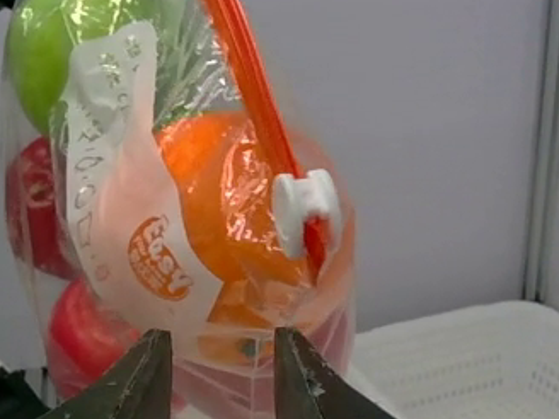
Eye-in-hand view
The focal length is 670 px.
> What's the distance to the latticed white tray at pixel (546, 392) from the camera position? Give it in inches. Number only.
30
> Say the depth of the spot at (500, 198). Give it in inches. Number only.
41
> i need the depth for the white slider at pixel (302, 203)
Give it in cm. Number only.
17
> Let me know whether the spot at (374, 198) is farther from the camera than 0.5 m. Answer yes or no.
Yes.
